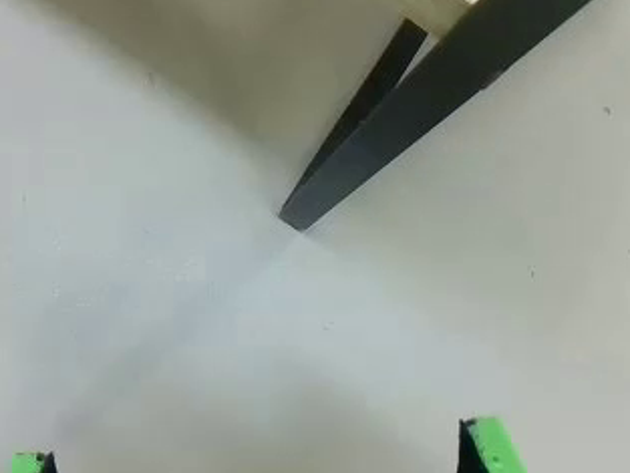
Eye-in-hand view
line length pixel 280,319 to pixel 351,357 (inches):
1.2
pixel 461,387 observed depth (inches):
10.6
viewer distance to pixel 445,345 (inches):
10.7
